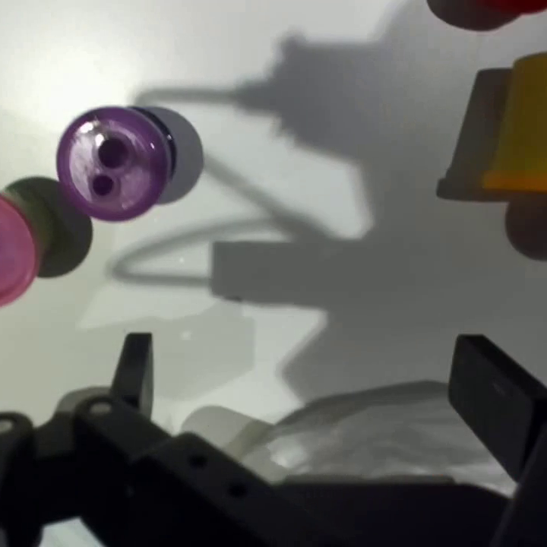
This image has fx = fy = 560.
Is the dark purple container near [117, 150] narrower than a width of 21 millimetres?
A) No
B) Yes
A
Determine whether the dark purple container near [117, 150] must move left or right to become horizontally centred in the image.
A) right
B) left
A
